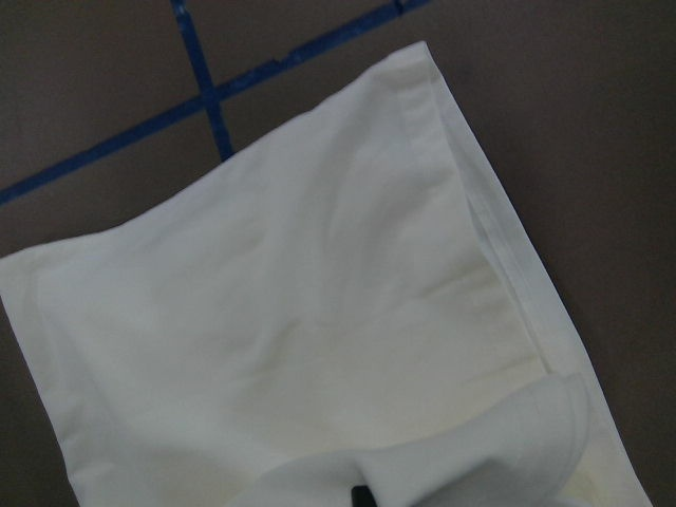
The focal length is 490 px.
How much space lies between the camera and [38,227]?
1.101ft

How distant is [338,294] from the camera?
0.27 meters

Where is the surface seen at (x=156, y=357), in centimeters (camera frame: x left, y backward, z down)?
(11.3, -30.2, 6.5)

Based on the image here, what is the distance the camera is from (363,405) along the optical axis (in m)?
0.27

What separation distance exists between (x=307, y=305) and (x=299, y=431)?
71mm

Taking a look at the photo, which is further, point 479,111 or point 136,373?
point 136,373

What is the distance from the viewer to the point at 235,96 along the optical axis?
0.30m

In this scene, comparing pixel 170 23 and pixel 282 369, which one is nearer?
pixel 282 369

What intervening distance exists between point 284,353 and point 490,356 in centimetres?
11.3

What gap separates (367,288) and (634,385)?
143 millimetres

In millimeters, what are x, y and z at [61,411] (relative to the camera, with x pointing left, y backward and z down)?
(184, -323, 106)

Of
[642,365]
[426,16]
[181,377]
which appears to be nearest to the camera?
[642,365]

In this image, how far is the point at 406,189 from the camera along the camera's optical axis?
0.858 ft

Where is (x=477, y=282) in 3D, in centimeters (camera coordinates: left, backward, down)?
(-7.4, -25.9, 1.6)

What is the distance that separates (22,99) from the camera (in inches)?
13.45

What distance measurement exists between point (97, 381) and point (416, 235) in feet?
0.72

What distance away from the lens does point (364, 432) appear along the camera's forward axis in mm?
264

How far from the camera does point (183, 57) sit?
31.0 centimetres

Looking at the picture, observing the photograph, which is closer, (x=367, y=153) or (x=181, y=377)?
(x=367, y=153)

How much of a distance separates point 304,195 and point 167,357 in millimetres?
131

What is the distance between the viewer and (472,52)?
0.27m

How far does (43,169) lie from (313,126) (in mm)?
198

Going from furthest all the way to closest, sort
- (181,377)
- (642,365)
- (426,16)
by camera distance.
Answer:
(181,377), (426,16), (642,365)
